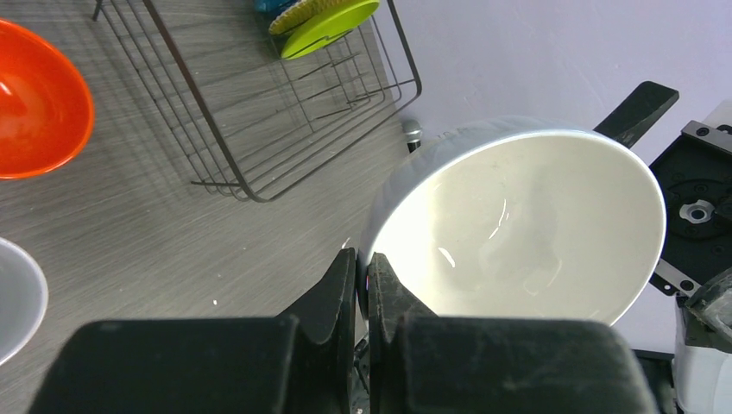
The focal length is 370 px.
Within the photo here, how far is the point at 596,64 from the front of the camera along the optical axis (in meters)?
0.609

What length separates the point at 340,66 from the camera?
2.102ft

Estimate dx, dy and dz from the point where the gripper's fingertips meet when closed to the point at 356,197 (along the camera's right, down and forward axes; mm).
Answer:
(-14, -35, 484)

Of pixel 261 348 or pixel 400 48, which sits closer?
pixel 261 348

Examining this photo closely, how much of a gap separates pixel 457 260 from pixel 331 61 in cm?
51.4

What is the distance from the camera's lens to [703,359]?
1.127 ft

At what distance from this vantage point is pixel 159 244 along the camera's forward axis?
1.218 feet

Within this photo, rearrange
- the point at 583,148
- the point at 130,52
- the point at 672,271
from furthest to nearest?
the point at 130,52 > the point at 672,271 > the point at 583,148

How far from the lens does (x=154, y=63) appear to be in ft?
1.276

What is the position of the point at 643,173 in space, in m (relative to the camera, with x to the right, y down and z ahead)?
(0.095, -0.012, 0.126)

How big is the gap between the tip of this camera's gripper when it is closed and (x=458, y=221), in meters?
0.056

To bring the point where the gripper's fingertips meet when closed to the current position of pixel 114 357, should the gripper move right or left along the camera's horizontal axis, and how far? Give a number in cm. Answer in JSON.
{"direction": "left", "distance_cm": 1.8}

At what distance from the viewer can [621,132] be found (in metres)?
0.233

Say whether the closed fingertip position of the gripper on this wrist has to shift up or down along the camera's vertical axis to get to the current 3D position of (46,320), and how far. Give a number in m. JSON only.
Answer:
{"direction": "down", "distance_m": 0.072}

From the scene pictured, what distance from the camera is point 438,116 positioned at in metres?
0.783

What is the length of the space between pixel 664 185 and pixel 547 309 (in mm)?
130

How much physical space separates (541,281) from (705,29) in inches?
23.93

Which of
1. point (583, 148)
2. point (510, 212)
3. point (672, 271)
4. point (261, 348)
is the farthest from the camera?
point (672, 271)

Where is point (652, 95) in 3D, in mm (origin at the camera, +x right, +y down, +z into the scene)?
(183, -72, 235)

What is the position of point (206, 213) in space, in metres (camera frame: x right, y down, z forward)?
(-0.178, 0.006, 0.415)

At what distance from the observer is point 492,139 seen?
0.115 m

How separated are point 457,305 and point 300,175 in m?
0.392

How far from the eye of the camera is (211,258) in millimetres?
414

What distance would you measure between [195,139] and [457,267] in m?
0.347

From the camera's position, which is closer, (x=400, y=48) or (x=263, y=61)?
(x=263, y=61)
